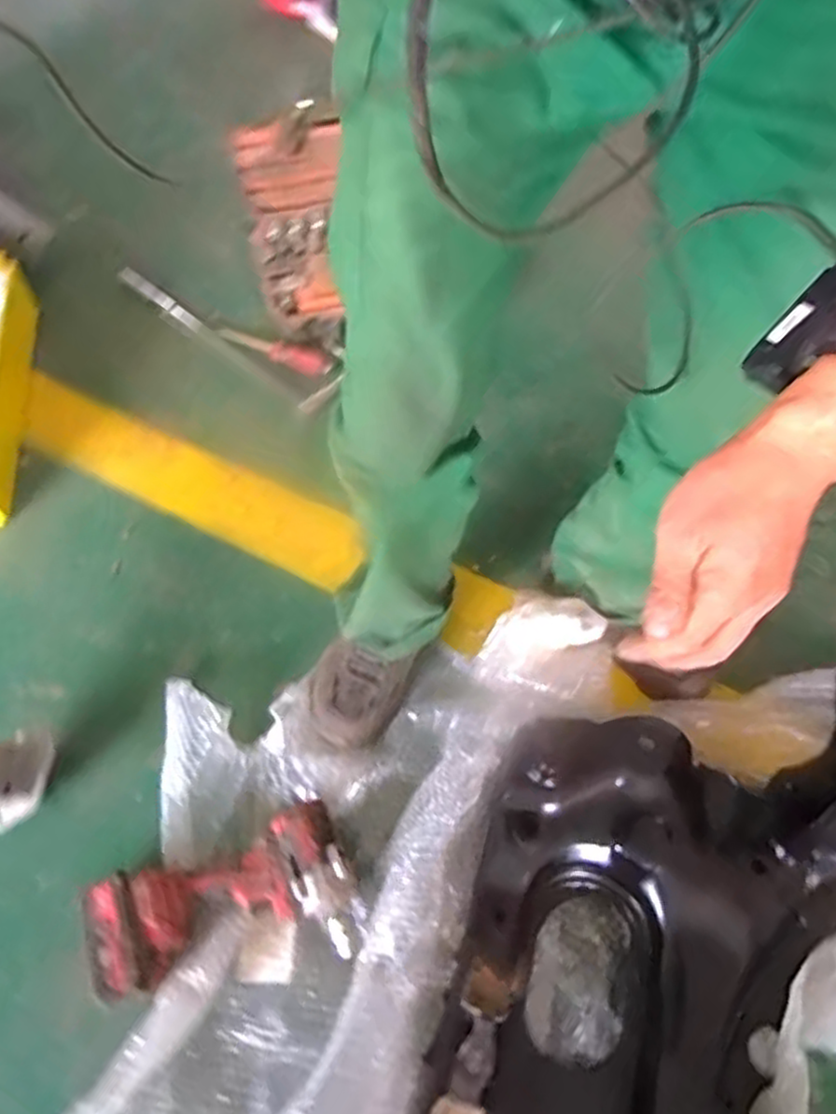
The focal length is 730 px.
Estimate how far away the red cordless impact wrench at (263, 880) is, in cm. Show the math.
Edge pixels: (84, 925), (354, 876)
True span across the line of sight ~ 28.3 cm
Span in the image = sqrt((354 - 84)**2 + (925 - 876)**2) = 274 px
Depth = focal length * true span / span in the image = 730 * 28.3 / 274 = 75.4 cm
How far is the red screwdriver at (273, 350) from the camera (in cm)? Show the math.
Edge pixels: (223, 327), (327, 374)
True span across the line of sight ~ 18.6 cm
Span in the image = sqrt((327 - 223)**2 + (374 - 327)**2) = 114 px
Depth = focal length * true span / span in the image = 730 * 18.6 / 114 = 119.1 cm
